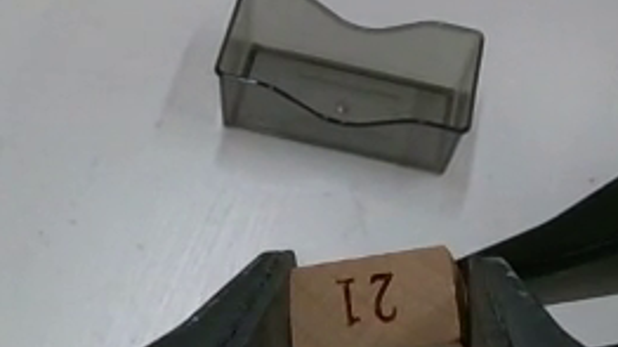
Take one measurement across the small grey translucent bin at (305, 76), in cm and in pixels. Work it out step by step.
Real size ≈ 8.5 cm
Edge pixels: (331, 148), (358, 26)
Apparent size = sqrt((358 - 331)^2 + (148 - 26)^2) = 125 px
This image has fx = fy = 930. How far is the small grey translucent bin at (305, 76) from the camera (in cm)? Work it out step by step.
Distance = focal length * real size / apparent size = 930 * 8.5 / 125 = 63.2 cm
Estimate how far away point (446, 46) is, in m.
0.61
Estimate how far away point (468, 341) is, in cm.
13.9
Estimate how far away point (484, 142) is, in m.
0.64
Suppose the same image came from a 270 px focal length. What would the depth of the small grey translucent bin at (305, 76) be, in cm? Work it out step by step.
Distance = focal length * real size / apparent size = 270 * 8.5 / 125 = 18.4 cm
